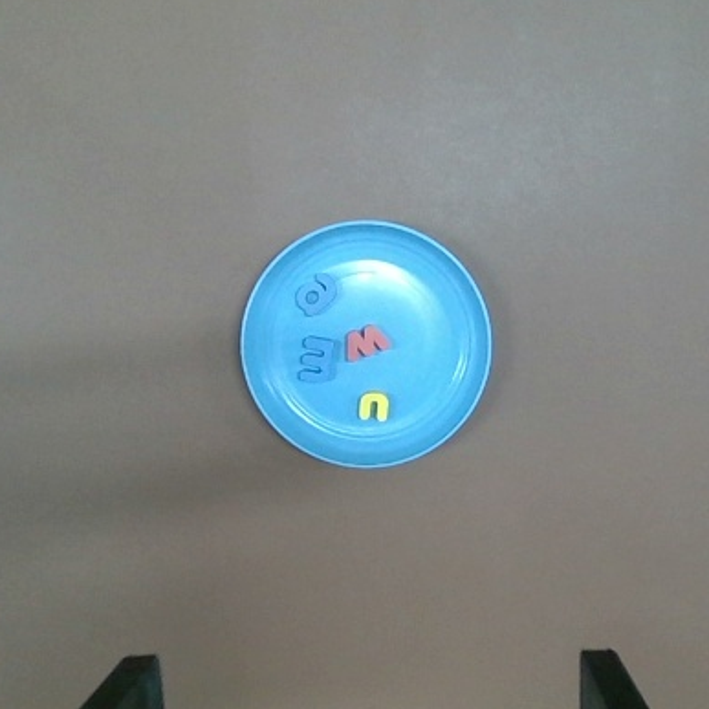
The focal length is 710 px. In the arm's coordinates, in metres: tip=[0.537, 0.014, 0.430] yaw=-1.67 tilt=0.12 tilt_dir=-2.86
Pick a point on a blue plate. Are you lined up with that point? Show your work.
Blue plate: at (365, 328)
Spot straight below the gripper: (377, 359)
Offset right in the image ≈ -0.009 m
Offset up in the image ≈ 0.025 m
Image right, in the arm's axes = (cos(yaw), sin(yaw)) = (cos(-1.67), sin(-1.67)) = (-0.099, -0.995)
Image up, in the arm's axes = (-sin(yaw), cos(yaw)) = (0.995, -0.099)
Move = offset right × image right + offset up × image up = -0.009 × (-0.099, -0.995) + 0.025 × (0.995, -0.099) = (0.026, 0.006) m
Goal = tip + move = (0.537, 0.014) + (0.026, 0.006) = (0.563, 0.020) m
Length of the move = √(0.026² + 0.006²) = 0.027 m
Lined up (within 0.02 m)? 0.027 ≥ 0.02, so no
